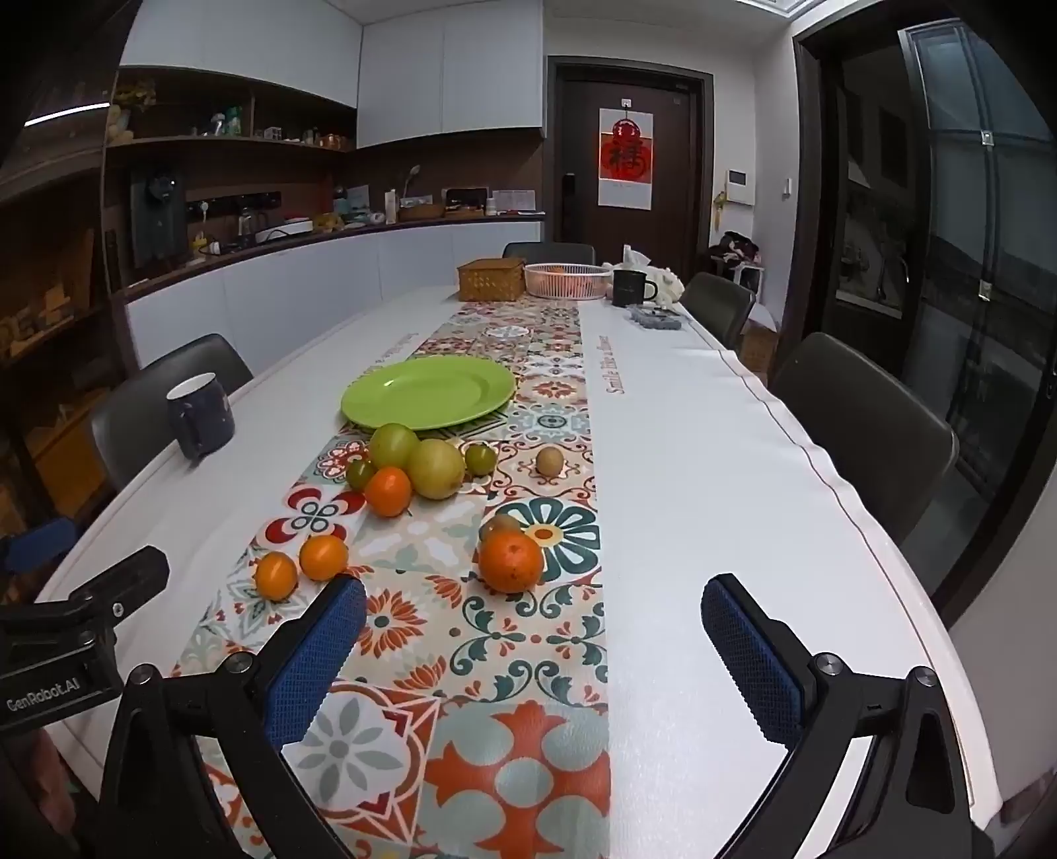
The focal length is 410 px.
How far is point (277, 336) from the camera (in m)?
1.24
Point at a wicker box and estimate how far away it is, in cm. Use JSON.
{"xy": [482, 279], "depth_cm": 100.0}
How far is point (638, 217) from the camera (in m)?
2.15
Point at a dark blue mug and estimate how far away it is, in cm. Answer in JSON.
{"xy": [199, 410], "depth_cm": 36.9}
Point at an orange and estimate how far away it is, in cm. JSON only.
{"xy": [508, 556], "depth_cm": 24.5}
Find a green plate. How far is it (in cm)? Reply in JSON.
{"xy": [435, 392], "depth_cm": 51.6}
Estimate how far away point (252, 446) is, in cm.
41.5
